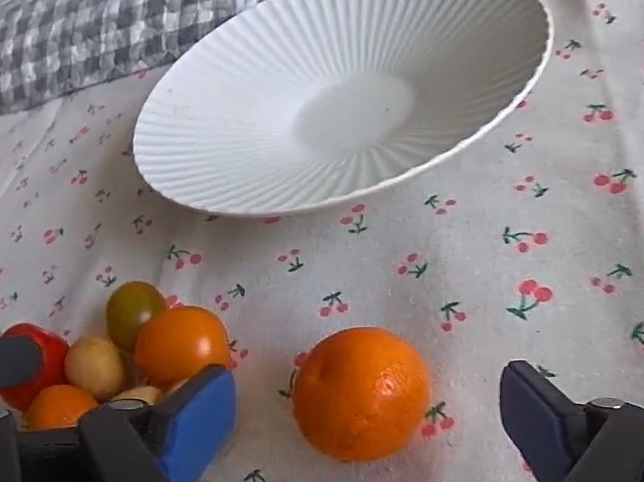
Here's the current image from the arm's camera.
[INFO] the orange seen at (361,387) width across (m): 0.039
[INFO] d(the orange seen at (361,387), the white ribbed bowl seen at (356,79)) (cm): 21.2
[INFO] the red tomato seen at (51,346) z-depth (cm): 23.3
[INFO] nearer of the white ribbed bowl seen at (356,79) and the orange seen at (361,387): orange
